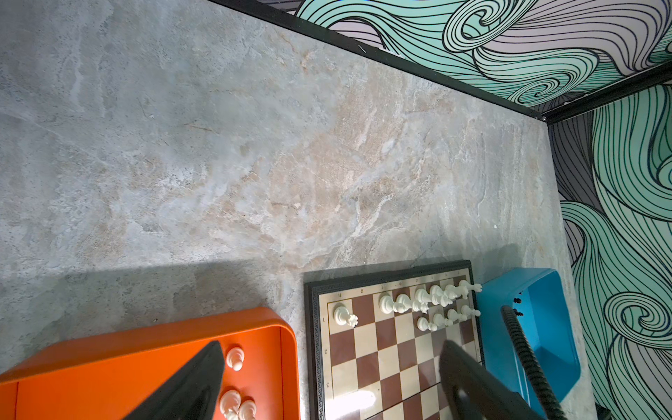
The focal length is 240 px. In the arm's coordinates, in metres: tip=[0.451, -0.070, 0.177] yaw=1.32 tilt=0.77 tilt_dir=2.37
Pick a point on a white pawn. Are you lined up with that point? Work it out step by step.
White pawn: at (344, 318)
Going straight down, the gripper lands at: (257, 297)
Offset right in the image ≈ 0.086 m
Offset up in the image ≈ -0.022 m
Image right, in the arm's axes = (cos(yaw), sin(yaw)) = (cos(1.32), sin(1.32)) = (0.248, 0.969)
Image up, in the arm's axes = (-sin(yaw), cos(yaw)) = (-0.969, 0.248)
Move = offset right · image right + offset up · image up = 0.086 · (0.248, 0.969) + (-0.022) · (-0.969, 0.248) = (0.043, 0.078) m
Target = tip + move = (0.451, -0.070) + (0.043, 0.078) = (0.494, 0.008) m
Distance to move = √(0.043² + 0.078²) = 0.089 m
Lined up (within 0.02 m)? 0.089 ≥ 0.02, so no
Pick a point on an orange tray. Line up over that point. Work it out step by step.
Orange tray: at (92, 377)
Going straight down, the gripper lands at: (257, 297)
Offset right in the image ≈ -0.119 m
Offset up in the image ≈ -0.046 m
Image right, in the arm's axes = (cos(yaw), sin(yaw)) = (cos(1.32), sin(1.32)) = (0.248, 0.969)
Image up, in the arm's axes = (-sin(yaw), cos(yaw)) = (-0.969, 0.248)
Move = offset right · image right + offset up · image up = -0.119 · (0.248, 0.969) + (-0.046) · (-0.969, 0.248) = (0.015, -0.127) m
Target = tip + move = (0.451, -0.070) + (0.015, -0.127) = (0.466, -0.197) m
Distance to move = √(0.015² + (-0.127)²) = 0.128 m
Lined up to begin with (within 0.02 m)? 0.128 ≥ 0.02, so no
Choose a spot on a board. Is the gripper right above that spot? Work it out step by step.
Board: at (374, 378)
Going straight down, the gripper lands at: (257, 297)
Offset right in the image ≈ 0.136 m
Offset up in the image ≈ -0.092 m
Image right, in the arm's axes = (cos(yaw), sin(yaw)) = (cos(1.32), sin(1.32)) = (0.248, 0.969)
Image up, in the arm's axes = (-sin(yaw), cos(yaw)) = (-0.969, 0.248)
Move = offset right · image right + offset up · image up = 0.136 · (0.248, 0.969) + (-0.092) · (-0.969, 0.248) = (0.123, 0.109) m
Target = tip + move = (0.451, -0.070) + (0.123, 0.109) = (0.574, 0.039) m
Distance to move = √(0.123² + 0.109²) = 0.164 m
Lined up (within 0.02 m)? 0.164 ≥ 0.02, so no
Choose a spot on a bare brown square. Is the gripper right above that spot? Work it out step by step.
Bare brown square: at (341, 340)
Going straight down, the gripper lands at: (257, 297)
Offset right in the image ≈ 0.091 m
Offset up in the image ≈ -0.047 m
Image right, in the arm's axes = (cos(yaw), sin(yaw)) = (cos(1.32), sin(1.32)) = (0.248, 0.969)
Image up, in the arm's axes = (-sin(yaw), cos(yaw)) = (-0.969, 0.248)
Move = offset right · image right + offset up · image up = 0.091 · (0.248, 0.969) + (-0.047) · (-0.969, 0.248) = (0.068, 0.077) m
Target = tip + move = (0.451, -0.070) + (0.068, 0.077) = (0.519, 0.007) m
Distance to move = √(0.068² + 0.077²) = 0.103 m
Lined up (within 0.02 m)? 0.103 ≥ 0.02, so no
